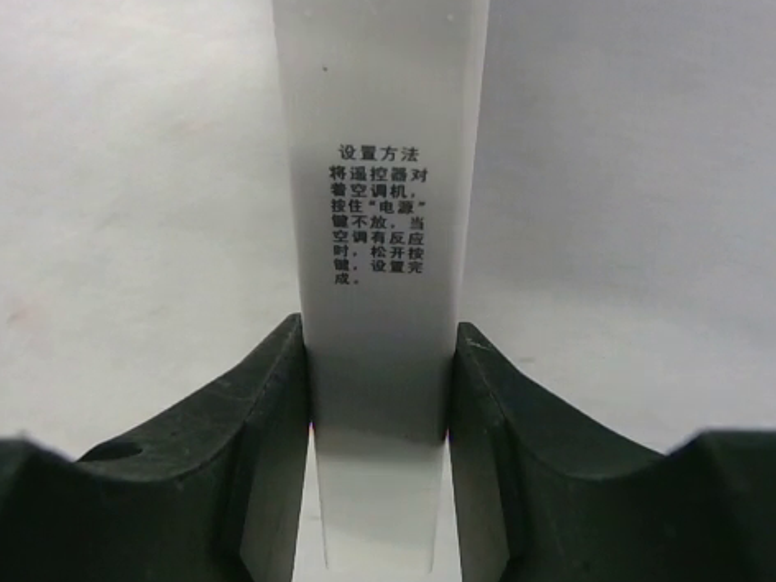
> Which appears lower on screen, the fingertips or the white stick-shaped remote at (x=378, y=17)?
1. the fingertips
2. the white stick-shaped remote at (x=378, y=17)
1
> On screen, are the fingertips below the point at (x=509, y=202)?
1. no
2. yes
2
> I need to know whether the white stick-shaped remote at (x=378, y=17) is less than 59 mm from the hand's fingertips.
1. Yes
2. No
2
